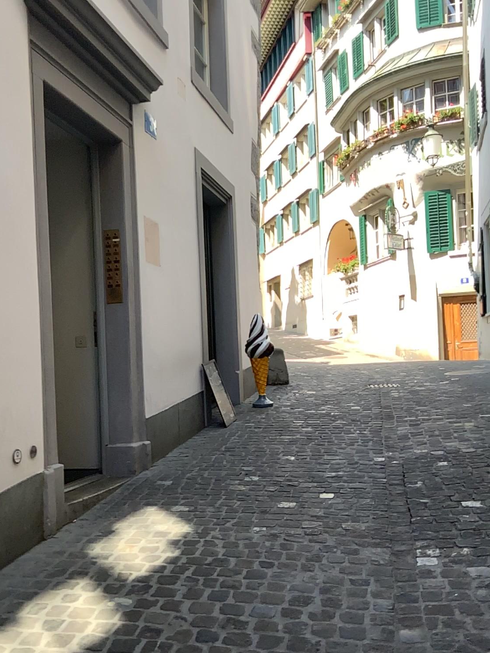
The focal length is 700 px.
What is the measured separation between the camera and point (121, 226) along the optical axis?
4.88m

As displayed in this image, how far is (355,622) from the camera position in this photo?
2479mm

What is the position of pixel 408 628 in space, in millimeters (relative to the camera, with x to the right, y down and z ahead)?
(566, 1050, 2423)

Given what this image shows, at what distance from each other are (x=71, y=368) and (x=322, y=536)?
237cm

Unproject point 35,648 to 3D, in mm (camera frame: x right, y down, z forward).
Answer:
(-714, 1097, 2326)

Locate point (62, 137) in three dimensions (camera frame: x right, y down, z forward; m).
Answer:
(-1.20, -1.24, 4.62)

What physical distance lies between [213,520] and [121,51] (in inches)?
120

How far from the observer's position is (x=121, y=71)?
4.69m

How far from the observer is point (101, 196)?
16.2 ft

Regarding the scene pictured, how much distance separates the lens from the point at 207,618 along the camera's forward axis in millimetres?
2518

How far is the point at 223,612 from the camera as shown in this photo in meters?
2.57

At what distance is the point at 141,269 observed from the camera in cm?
497

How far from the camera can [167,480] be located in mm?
4459

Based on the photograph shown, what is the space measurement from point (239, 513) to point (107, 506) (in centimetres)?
79

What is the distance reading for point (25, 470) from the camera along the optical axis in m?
3.36
